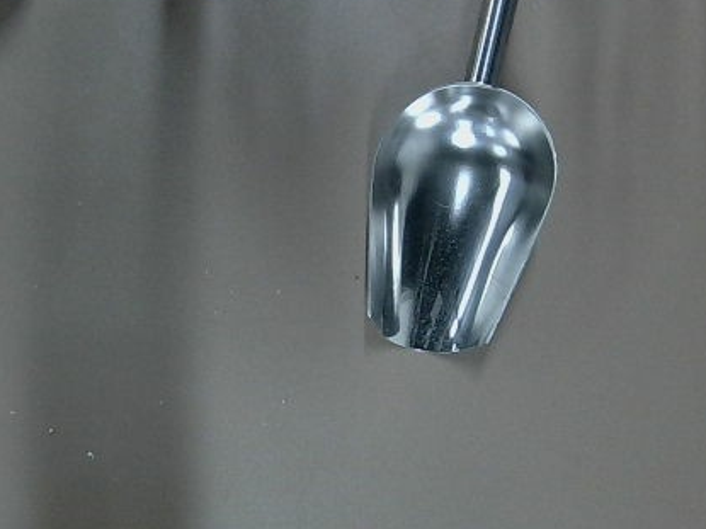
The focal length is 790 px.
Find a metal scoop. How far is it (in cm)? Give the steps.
Pixel: (463, 172)
Opposite edges: (410, 105), (556, 162)
Span in pixels = sqrt((556 - 410)^2 + (162 - 105)^2) = 157 px
True span: about 8.3 cm
Distance = focal length * true span / span in pixels = 790 * 8.3 / 157 = 41.8 cm
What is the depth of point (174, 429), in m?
0.45
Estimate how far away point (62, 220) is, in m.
0.46
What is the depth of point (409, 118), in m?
0.42
